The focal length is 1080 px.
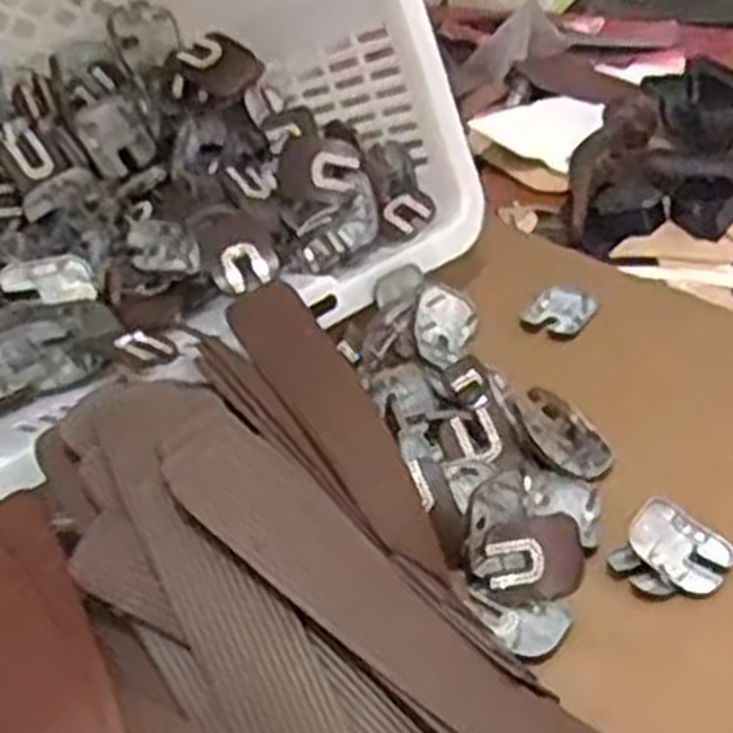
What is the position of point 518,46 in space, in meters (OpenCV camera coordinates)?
(0.102, -0.205, 0.740)

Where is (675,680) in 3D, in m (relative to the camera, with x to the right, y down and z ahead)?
(0.106, 0.108, 0.353)

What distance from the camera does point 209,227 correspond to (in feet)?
1.705

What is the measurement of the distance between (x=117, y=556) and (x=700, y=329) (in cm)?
31.5

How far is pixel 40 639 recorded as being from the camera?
356 mm

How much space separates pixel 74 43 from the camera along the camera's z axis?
0.605 metres

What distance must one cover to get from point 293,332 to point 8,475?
0.122 meters

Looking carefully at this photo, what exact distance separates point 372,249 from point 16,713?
0.884ft

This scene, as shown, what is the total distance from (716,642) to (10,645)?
0.237 meters

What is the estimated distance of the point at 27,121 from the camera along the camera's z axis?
1.833 feet

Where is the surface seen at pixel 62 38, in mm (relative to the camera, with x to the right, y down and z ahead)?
(-147, -158, 602)

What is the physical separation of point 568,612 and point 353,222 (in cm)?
23.3

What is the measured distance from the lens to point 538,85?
0.776m

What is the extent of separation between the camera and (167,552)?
1.155ft

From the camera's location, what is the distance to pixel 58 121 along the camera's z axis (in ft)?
1.882

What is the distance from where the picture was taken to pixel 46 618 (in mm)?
361

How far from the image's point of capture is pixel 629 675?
13.84 inches
